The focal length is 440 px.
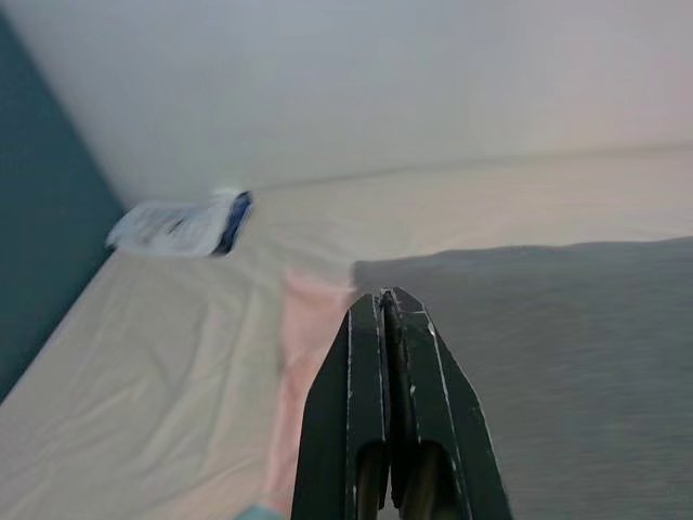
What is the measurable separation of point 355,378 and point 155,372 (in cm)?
67.2

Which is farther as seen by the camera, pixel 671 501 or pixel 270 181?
pixel 270 181

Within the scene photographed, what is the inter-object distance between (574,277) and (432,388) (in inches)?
9.70

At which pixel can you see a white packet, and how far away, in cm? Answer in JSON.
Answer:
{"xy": [179, 224], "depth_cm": 90.8}

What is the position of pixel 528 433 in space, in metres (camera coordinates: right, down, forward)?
(0.091, 0.089, 0.219)

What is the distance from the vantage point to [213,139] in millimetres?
869

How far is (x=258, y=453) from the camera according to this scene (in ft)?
1.68

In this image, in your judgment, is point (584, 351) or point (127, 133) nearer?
point (584, 351)

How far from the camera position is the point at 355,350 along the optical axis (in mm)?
78

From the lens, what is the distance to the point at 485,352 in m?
0.26

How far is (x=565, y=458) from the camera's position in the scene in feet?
0.68

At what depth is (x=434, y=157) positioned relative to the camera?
2.815 feet

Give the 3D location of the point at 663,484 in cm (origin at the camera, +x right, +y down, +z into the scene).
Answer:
(14.0, 10.1, 19.4)

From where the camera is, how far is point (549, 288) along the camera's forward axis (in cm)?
27.5

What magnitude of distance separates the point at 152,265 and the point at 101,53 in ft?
1.30

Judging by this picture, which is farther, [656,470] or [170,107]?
[170,107]

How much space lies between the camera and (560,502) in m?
0.20

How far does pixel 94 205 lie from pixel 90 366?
0.36 meters
